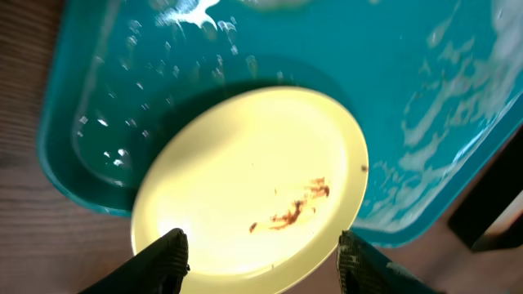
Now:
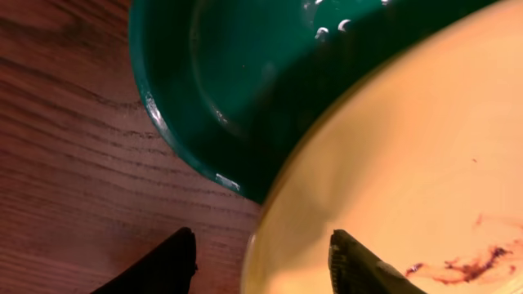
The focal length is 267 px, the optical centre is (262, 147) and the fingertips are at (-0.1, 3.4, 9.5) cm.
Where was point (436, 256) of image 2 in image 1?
[262, 216]
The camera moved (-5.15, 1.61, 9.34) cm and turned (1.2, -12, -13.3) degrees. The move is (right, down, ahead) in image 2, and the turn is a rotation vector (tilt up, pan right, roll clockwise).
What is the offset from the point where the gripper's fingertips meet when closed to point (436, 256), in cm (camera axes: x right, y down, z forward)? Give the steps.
Match in image 1: (262, 216)
Lens distortion: small
Without the rotation = (262, 216) rotated by (-1.2, 12, 13.3) degrees = (301, 228)
Disparity in x = 301 − 436 = -135 px
Pixels from centre = 301 − 262 = 39 px
Depth = (focal length × move right − pixels from centre × move ahead) / disparity = (267 × (-5.15) − 39 × 9.34) / (-135) = (-1375.05 − 364.26) / (-135) = -1739.31 / (-135) = 12.9 cm
Right of the camera ≈ 8.6 cm
Down from the camera ≈ 5.4 cm
From the fingertips = (right, down, depth) − fingertips = (8.6, 5.4, 12.9) − (-0.1, 3.4, 9.5) = (8.7, 2.0, 3.4) cm
If I closed now, would that point be between the fingertips? no
